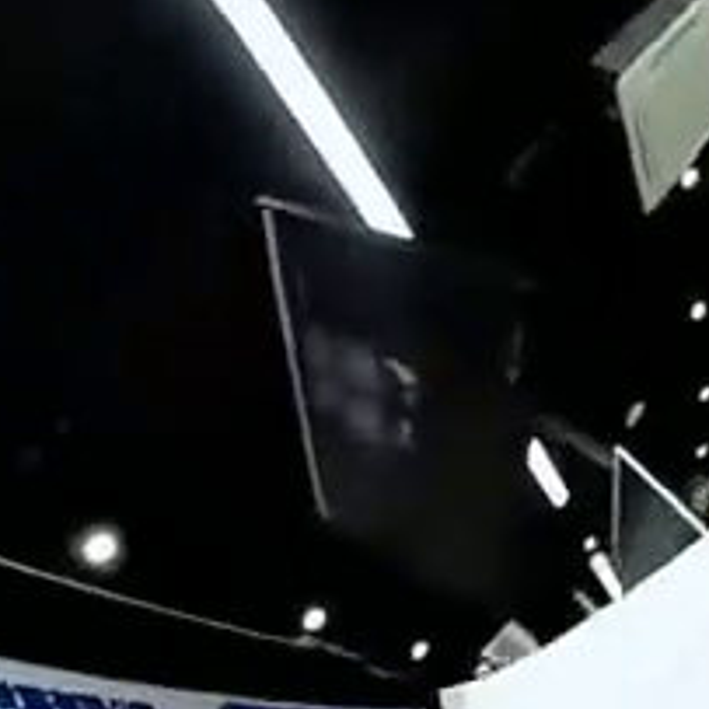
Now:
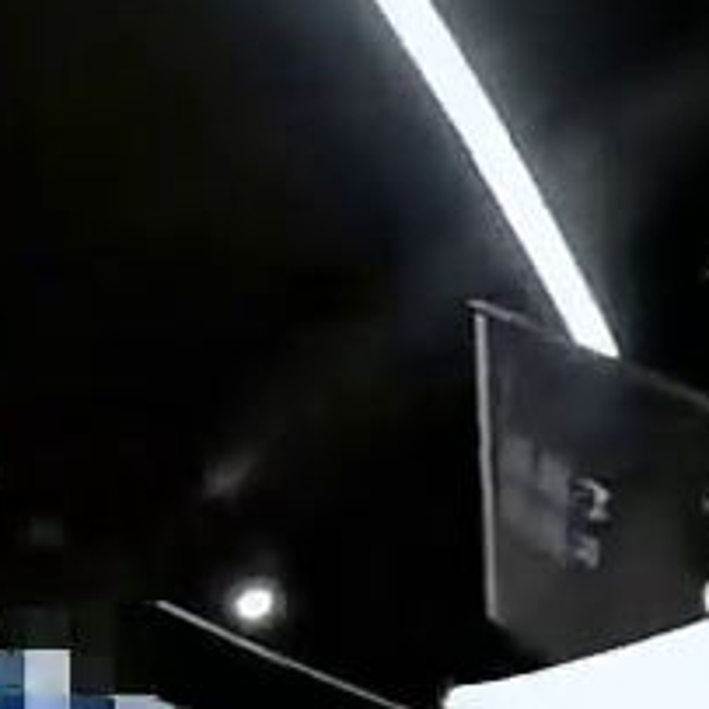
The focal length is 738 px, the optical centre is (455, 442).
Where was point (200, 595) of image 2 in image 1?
[46, 548]
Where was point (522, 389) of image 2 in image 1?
[317, 281]
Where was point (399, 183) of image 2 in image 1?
[197, 109]
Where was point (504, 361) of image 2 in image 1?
[296, 256]
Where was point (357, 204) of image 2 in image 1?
[156, 134]
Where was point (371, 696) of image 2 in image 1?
[232, 627]
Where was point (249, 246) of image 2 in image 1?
[53, 189]
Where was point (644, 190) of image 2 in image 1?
[443, 96]
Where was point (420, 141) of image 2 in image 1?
[216, 66]
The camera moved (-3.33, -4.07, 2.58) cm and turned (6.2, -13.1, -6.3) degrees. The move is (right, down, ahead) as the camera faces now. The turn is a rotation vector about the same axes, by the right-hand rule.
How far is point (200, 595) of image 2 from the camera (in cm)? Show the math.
Same point in image 1: (46, 548)
Lens distortion: too large to triangulate
Depth by eye ≈ 287.0 cm
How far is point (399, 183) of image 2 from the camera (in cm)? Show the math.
Same point in image 1: (197, 109)
Lens distortion: too large to triangulate
Depth by eye ≈ 228.8 cm
